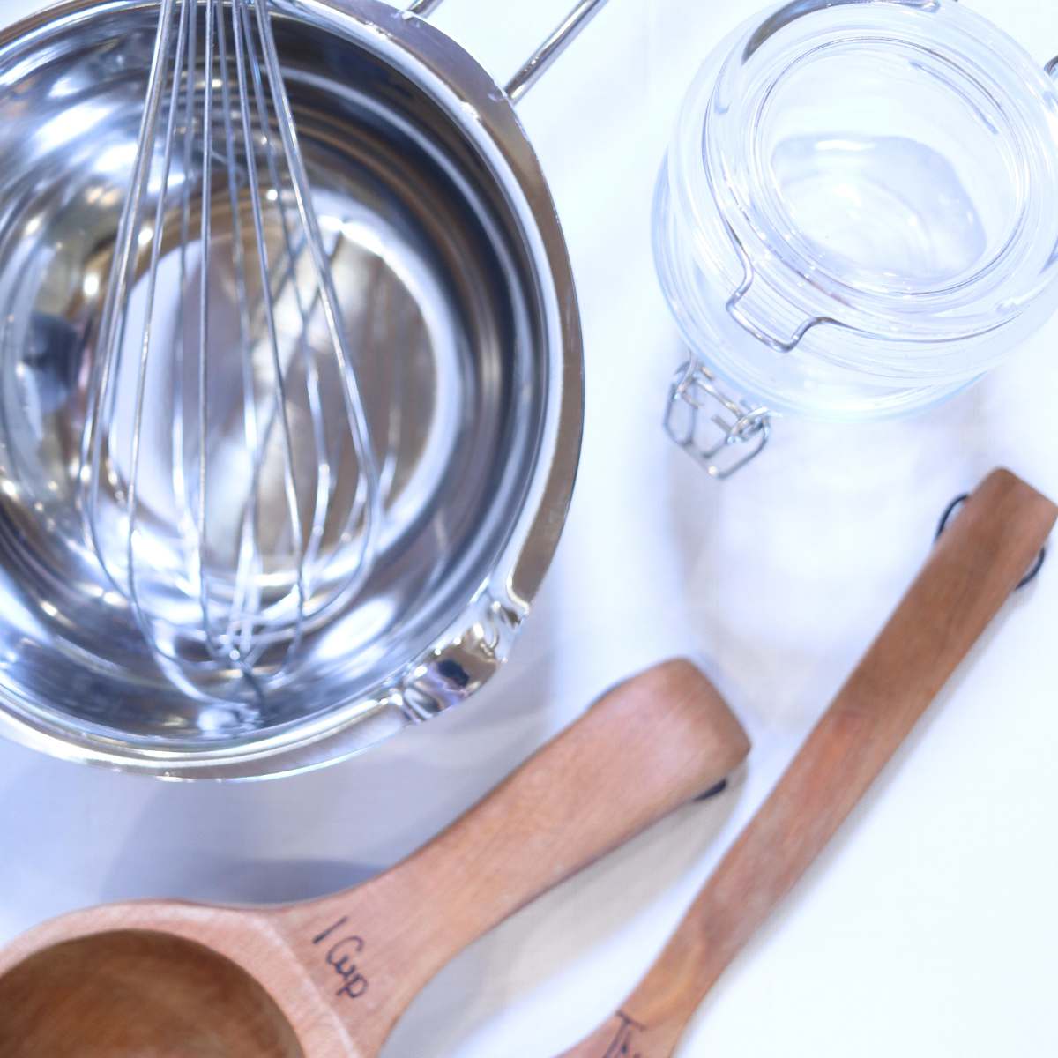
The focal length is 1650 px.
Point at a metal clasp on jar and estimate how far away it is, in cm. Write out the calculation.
Pixel: (713, 419)
Opposite edges: (673, 377), (749, 460)
Size in pixels = sqrt((749 - 673)**2 + (460 - 377)**2) = 113 px
Actual size ~ 2.8 cm
Depth = focal length * actual size / size in pixels = 1650 * 2.8 / 113 = 40.9 cm
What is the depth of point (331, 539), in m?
0.41
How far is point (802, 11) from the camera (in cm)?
37.7
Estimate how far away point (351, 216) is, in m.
0.41
